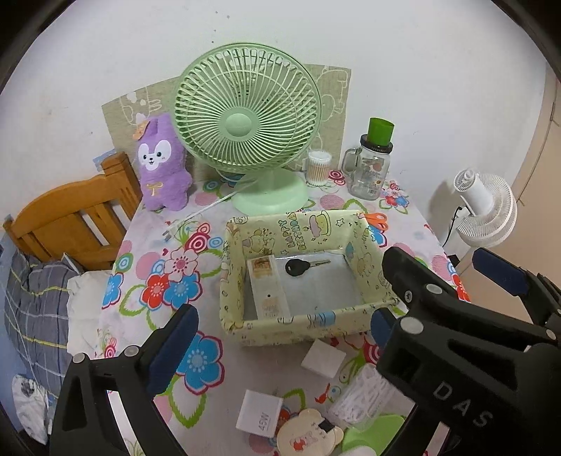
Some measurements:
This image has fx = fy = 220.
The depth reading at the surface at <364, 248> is 28.8 cm.
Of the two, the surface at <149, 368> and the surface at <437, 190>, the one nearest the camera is the surface at <149, 368>.
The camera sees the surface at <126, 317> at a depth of 28.6 cm.
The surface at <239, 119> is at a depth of 23.6 cm.
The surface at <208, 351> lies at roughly 26.5 cm from the camera.
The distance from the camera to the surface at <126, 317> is 28.6 cm.
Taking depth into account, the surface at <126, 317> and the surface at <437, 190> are 101.7 cm apart.
